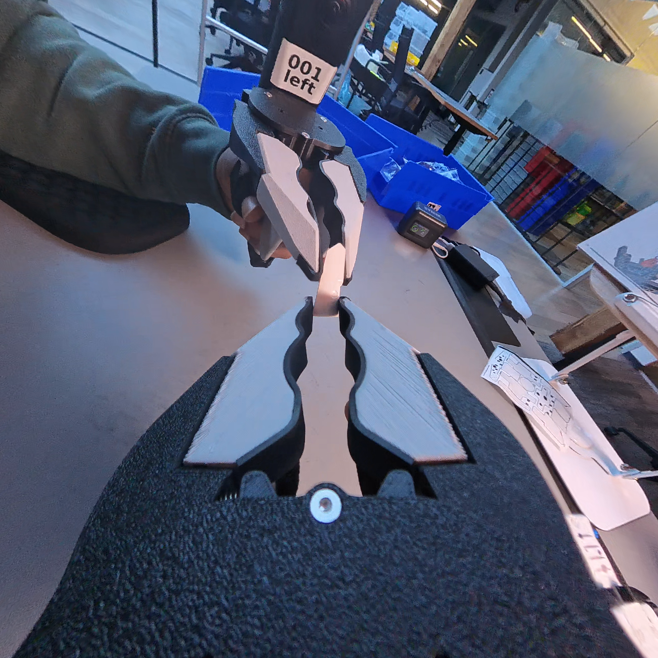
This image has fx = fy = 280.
**Between the spot at pixel [347, 38] and the spot at pixel [645, 472], what's the distance? Give it in cm. Digits only.**
54.8

**Give the depth of the spot at pixel [326, 276] relative to the camera. Give it in cm. Digits only.**
14.4

**What distance separates the spot at pixel [242, 470] from the camera? Give it in cm. Digits only.**
6.3

**How far are the spot at pixel [242, 470] and the spot at pixel [242, 389] from each other? Give it in cm. Digits only.**
2.5

**Farther one, the spot at pixel [645, 472] or the spot at pixel [242, 389]?**
spot at pixel [645, 472]

**Now determine: the spot at pixel [324, 383] or the spot at pixel [347, 38], which is farther from the camera?**
spot at pixel [324, 383]

**For this image, determine the depth of the spot at pixel [11, 418]. Give it in cm. Digits only.**
16.3

**What is the true 3D distance from the spot at pixel [11, 418] to the spot at pixel [324, 383]? Give it in cm. Digits only.**
21.2

